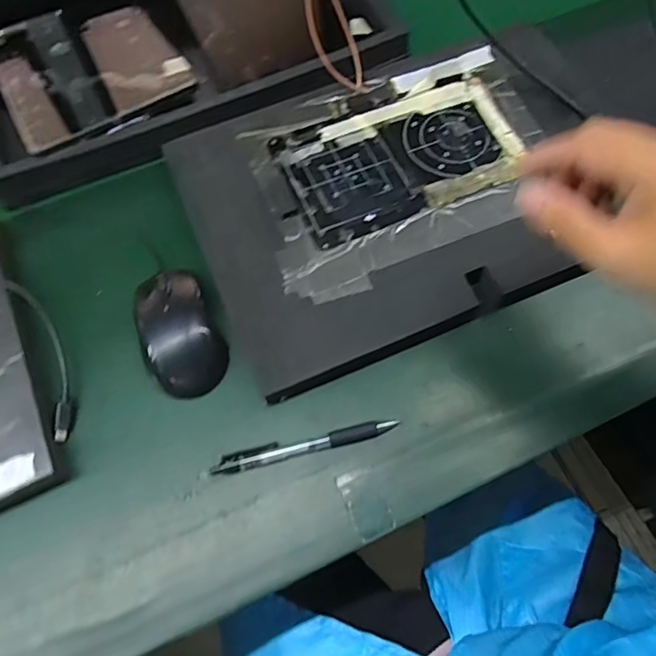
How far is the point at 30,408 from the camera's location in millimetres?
387

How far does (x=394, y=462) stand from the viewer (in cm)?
39.3

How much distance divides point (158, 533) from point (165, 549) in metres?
0.012

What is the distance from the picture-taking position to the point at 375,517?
377mm

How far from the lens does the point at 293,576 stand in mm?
363

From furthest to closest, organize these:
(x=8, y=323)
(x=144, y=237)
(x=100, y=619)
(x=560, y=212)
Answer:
(x=144, y=237) > (x=8, y=323) > (x=100, y=619) > (x=560, y=212)

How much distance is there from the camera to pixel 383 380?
1.396 feet

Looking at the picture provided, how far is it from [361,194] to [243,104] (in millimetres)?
147

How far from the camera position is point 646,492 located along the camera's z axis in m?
0.866

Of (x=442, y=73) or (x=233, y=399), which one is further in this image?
(x=442, y=73)

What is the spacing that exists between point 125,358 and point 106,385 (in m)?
0.026

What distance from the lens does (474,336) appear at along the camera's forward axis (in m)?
0.438

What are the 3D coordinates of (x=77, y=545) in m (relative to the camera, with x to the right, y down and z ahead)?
(-0.179, 0.155, 0.375)

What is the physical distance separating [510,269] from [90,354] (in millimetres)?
350

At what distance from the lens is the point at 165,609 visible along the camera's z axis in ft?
1.172

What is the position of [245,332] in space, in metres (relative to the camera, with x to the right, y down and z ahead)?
(-0.064, 0.003, 0.408)

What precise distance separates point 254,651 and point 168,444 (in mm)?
262

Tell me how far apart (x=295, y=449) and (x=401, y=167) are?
0.260 m

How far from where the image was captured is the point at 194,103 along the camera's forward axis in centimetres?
49.8

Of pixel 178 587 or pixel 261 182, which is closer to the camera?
pixel 178 587

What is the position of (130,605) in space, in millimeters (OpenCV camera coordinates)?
(-134, 189, 358)

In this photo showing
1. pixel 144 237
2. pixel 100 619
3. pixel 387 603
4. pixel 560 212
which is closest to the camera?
pixel 560 212

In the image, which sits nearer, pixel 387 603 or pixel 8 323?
pixel 8 323
